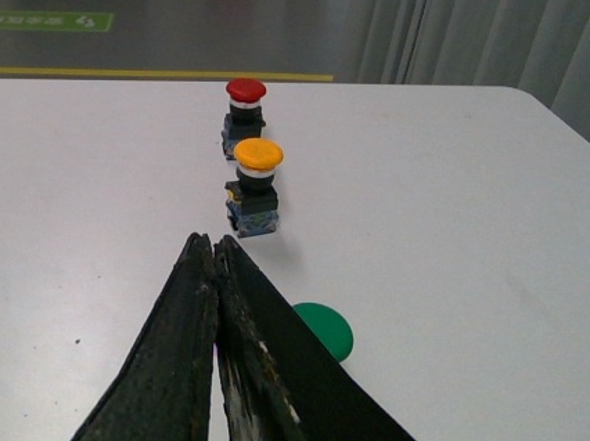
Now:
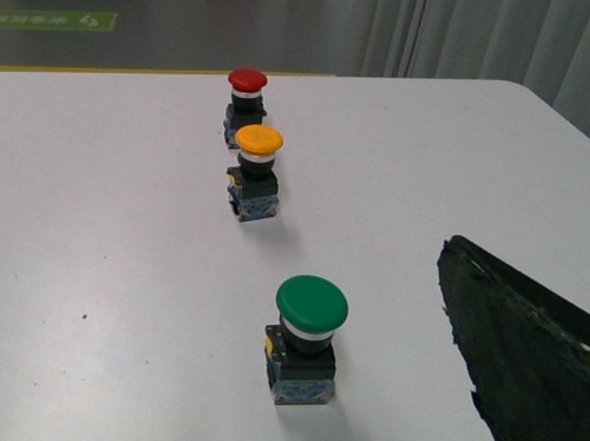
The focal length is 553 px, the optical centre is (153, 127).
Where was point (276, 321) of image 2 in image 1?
hidden
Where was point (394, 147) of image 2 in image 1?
[396, 157]
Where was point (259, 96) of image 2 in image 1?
[258, 106]
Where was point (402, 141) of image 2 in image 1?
[404, 151]
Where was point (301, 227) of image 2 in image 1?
[301, 243]
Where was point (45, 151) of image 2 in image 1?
[37, 163]
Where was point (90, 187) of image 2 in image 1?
[84, 201]
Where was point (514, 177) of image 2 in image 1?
[520, 189]
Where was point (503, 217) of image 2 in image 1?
[509, 231]
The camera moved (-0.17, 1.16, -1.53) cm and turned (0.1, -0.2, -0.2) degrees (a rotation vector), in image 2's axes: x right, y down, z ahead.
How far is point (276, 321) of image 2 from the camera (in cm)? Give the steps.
Match in image 1: hidden, so can't triangulate
Depth by eye ≈ 36.7 cm
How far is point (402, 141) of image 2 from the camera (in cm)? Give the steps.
Match in image 1: (404, 151)
Lens distortion: small
With the camera's turn undone = (404, 151) rotated by (-0.1, 0.2, 0.2) degrees = (406, 153)
Parallax in y = 153 − 141 = 12 px
Pixels from centre = 153 − 127 = 26 px
Depth = (focal length × move down − pixels from centre × move ahead) / parallax = (553 × 1.16 − 26 × (-1.53)) / 12 = (641.48 − (-39.78)) / 12 = 681.26 / 12 = 56.8 cm
